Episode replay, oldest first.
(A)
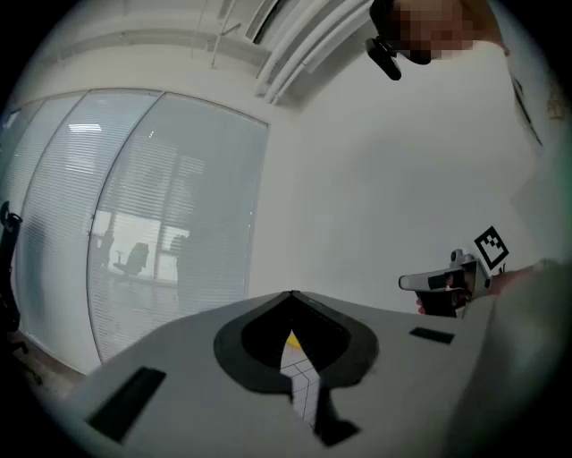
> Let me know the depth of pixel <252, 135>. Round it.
101 cm from the camera.
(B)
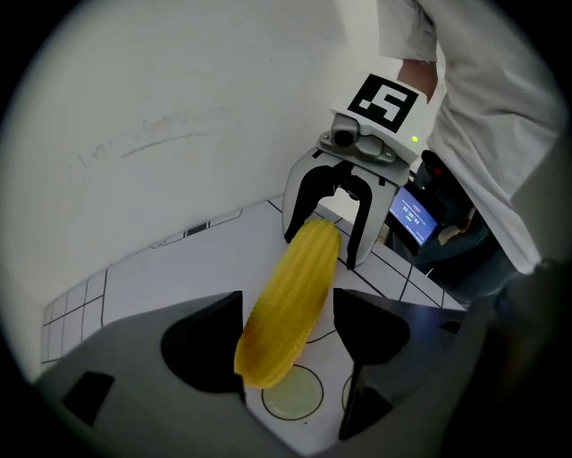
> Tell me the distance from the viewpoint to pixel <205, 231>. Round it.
Its depth is about 18 cm.
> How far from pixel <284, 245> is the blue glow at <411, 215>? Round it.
roughly 26 cm
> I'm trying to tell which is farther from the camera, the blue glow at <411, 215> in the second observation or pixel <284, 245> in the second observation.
The blue glow at <411, 215> in the second observation sits farther back.
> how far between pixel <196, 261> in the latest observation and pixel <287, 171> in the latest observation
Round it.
The distance is about 21 cm.
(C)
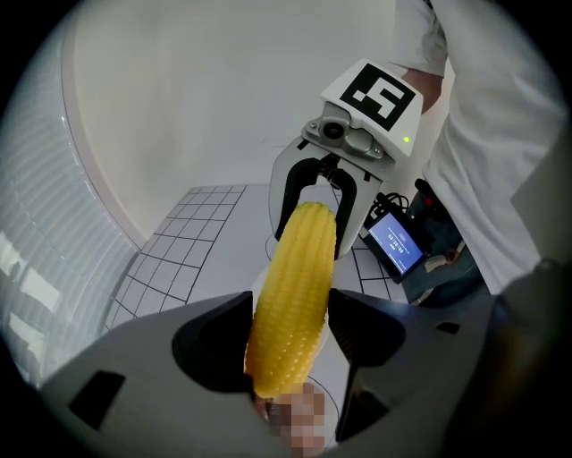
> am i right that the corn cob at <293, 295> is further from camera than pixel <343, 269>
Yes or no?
no
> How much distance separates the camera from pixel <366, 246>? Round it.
27 cm, roughly.
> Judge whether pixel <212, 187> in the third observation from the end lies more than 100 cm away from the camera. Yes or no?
no
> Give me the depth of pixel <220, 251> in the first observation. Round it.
That's 78 cm.
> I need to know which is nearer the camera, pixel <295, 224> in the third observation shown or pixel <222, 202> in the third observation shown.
Pixel <295, 224> in the third observation shown sits closer.
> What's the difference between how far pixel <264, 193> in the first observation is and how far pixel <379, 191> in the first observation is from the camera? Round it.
Close to 49 cm.
